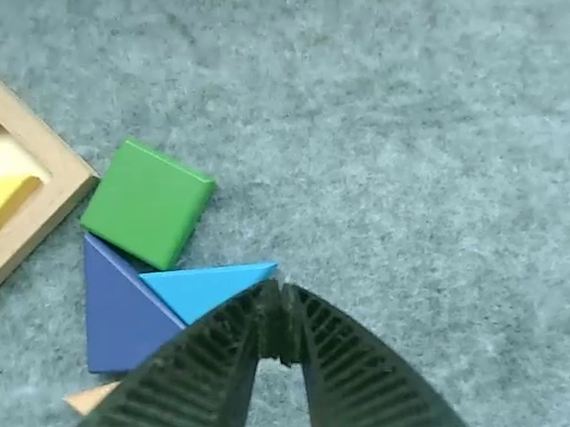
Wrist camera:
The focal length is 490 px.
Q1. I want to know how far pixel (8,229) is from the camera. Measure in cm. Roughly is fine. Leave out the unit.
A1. 18

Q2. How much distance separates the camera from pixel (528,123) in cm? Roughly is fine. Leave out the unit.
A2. 17

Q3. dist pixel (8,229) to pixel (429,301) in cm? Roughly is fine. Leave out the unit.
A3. 15

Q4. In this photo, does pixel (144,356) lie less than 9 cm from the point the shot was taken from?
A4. No.

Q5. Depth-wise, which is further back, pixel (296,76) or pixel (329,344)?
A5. pixel (296,76)

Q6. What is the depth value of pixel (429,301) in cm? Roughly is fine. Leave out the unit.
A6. 16

